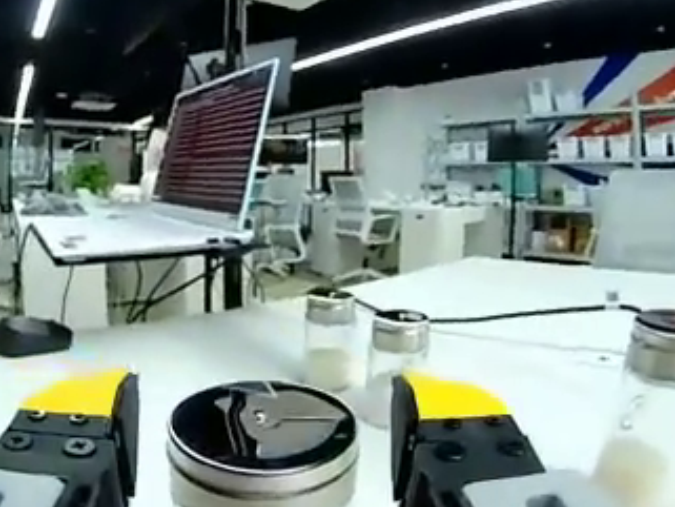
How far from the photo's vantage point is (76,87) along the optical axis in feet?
13.820

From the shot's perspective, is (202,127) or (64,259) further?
(202,127)

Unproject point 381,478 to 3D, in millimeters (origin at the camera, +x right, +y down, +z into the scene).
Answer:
(34, 151, 268)

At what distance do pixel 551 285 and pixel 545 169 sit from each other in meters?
4.672

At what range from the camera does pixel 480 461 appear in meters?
0.076

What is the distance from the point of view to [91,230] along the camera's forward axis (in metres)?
0.550

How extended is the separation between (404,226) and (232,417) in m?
3.464

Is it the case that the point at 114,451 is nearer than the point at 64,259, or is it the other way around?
the point at 114,451

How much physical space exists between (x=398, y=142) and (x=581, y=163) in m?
2.371

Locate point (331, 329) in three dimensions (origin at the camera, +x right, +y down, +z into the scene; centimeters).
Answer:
(-0.4, 6.8, 39.0)

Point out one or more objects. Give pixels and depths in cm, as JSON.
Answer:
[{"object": "laptop", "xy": [209, 150], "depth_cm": 65.9}]

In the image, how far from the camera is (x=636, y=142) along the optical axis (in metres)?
3.935

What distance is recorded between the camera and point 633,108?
391.8 cm

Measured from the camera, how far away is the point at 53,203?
203.5 centimetres

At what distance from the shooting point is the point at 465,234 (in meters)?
3.783

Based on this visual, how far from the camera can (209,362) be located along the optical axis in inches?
17.49

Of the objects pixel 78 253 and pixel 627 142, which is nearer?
pixel 78 253

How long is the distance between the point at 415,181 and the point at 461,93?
127.4 cm
